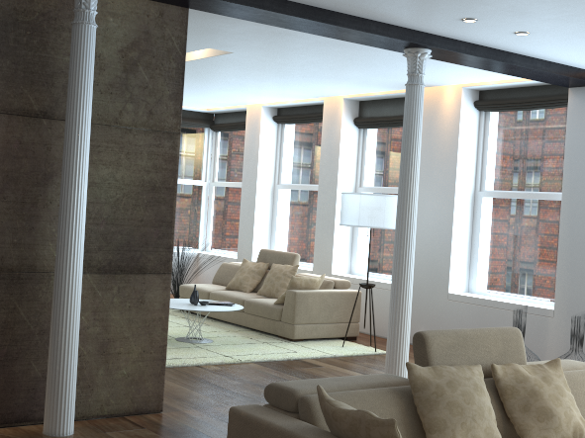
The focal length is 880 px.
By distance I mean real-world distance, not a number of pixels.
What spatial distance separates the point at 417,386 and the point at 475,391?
32 centimetres

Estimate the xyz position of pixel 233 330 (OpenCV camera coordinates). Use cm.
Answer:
(-70, 132, 1038)

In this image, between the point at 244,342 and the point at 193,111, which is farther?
the point at 193,111

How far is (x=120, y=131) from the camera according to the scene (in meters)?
5.94

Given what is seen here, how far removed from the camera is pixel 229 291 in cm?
1127

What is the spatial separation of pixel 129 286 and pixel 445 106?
17.4ft

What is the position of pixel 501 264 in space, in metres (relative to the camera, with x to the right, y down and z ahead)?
(2.31, 0.50, 9.86)

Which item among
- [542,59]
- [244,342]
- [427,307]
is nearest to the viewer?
[542,59]

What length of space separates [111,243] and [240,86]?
540cm

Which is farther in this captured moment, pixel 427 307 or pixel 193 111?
pixel 193 111

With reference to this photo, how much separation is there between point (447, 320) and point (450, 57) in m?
3.53

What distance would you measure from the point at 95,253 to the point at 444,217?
5.22 m

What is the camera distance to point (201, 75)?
1024 centimetres

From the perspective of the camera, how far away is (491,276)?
9.96m

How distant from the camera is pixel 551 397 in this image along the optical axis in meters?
4.65

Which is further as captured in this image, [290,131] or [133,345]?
[290,131]

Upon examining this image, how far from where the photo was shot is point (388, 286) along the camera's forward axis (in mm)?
10773

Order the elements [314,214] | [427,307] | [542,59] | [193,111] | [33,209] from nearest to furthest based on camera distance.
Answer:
[33,209] → [542,59] → [427,307] → [314,214] → [193,111]

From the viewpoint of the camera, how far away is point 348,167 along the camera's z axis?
11.7m

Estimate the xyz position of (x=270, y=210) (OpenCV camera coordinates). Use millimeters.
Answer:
(-332, -135, 13253)

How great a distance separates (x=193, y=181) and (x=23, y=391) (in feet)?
29.8

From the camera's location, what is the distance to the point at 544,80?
8497 mm

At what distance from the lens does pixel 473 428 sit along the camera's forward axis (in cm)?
423
